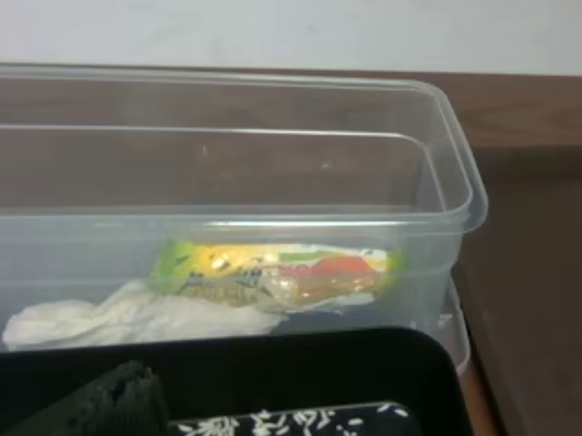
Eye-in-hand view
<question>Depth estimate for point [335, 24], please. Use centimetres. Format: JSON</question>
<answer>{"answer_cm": 56.3}</answer>
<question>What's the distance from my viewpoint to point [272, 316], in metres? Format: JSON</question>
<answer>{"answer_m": 0.291}</answer>
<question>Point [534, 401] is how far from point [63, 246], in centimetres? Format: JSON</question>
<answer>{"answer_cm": 21.5}</answer>
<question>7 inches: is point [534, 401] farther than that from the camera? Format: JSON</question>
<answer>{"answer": true}</answer>
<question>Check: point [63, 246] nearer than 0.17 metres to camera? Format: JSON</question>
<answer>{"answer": false}</answer>
